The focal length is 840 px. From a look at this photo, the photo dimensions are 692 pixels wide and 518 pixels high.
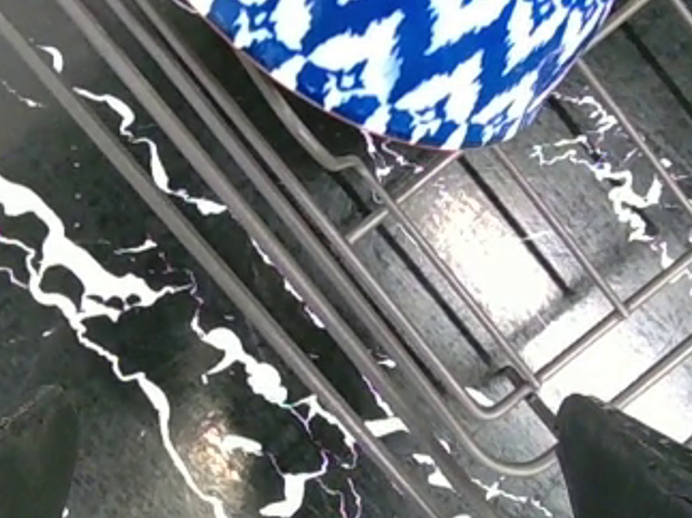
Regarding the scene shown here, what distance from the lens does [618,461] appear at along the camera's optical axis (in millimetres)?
122

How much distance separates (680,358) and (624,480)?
131 millimetres

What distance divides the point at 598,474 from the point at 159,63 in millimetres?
163

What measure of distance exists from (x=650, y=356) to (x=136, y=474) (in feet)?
0.502

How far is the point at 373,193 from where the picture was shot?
238 millimetres

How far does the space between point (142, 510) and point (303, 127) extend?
11.9cm

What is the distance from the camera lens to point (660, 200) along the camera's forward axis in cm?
24.3

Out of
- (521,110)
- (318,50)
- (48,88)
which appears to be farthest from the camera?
(48,88)

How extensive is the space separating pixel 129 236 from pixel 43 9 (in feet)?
0.217

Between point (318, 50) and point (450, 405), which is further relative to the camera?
point (450, 405)

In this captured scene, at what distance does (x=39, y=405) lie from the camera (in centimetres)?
12.7

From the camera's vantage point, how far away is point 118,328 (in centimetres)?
23.5

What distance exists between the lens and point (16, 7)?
0.757 feet

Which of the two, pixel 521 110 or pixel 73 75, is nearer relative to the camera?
pixel 521 110

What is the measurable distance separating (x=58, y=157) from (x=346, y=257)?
85 mm

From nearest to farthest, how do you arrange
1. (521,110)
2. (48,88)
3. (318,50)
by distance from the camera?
1. (318,50)
2. (521,110)
3. (48,88)

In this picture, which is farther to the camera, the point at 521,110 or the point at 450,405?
the point at 450,405

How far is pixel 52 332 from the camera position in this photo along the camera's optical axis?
234mm

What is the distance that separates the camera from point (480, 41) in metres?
0.142

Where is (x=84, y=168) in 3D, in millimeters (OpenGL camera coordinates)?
(-73, 25, -233)

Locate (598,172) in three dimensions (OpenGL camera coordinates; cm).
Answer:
(7.2, 2.5, -24.2)

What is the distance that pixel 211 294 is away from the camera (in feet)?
0.774

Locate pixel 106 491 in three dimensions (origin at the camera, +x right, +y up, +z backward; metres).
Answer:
(-0.069, -0.067, -0.236)
